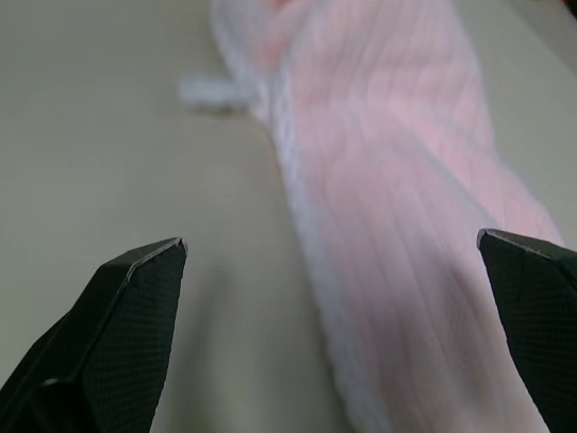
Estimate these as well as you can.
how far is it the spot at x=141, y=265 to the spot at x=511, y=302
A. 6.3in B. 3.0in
B
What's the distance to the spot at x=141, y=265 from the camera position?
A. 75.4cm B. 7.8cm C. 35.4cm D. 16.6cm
B
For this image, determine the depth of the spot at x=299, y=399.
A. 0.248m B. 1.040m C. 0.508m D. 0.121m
D
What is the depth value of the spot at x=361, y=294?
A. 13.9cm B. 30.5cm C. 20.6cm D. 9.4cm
A
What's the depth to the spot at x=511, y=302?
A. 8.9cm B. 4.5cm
A
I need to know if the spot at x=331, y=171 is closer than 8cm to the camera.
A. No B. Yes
A
